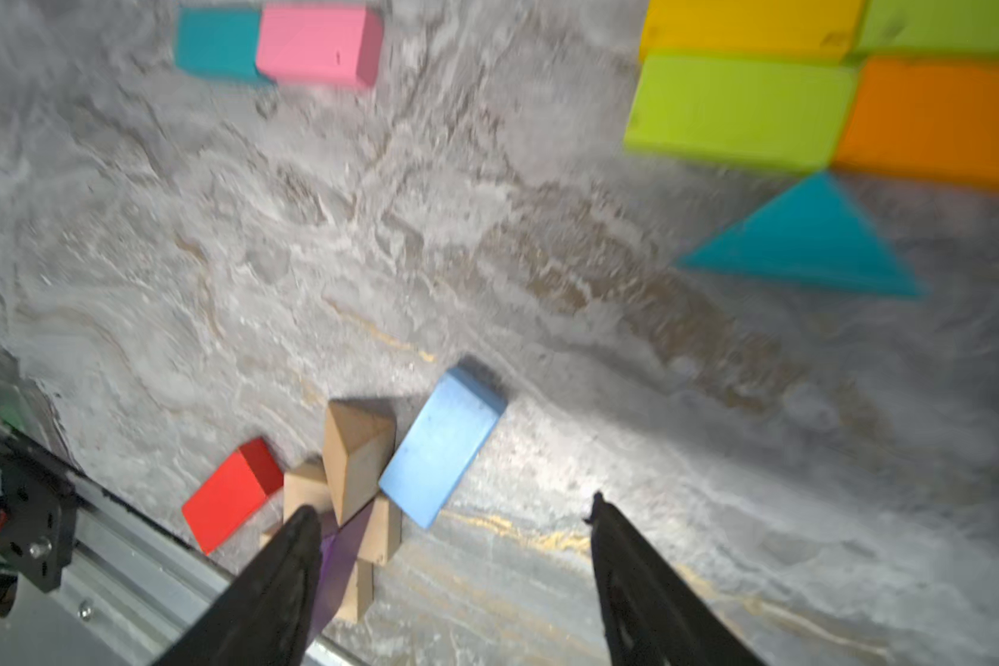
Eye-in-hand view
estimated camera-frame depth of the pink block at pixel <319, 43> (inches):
7.4
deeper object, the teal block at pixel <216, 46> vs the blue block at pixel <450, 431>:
teal block
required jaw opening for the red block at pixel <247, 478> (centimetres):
3.0
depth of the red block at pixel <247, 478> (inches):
8.2
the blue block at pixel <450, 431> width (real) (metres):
0.029
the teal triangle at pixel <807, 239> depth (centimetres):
11.7
